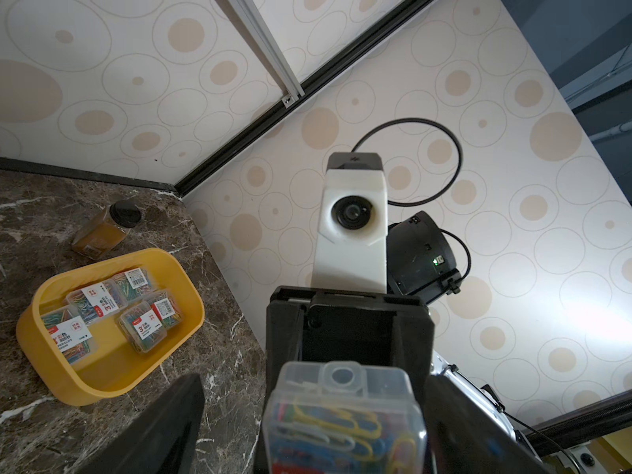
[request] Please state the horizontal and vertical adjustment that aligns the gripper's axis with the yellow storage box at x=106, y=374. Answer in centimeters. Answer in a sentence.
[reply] The alignment correction needed for the yellow storage box at x=106, y=374 in the tool frame is 29.3 centimeters left and 24.5 centimeters down.
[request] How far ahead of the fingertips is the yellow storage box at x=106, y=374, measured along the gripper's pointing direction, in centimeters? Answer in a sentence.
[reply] Moving straight along its axis, the tool tip reaches the level of the yellow storage box at x=106, y=374 after 19.2 centimeters.
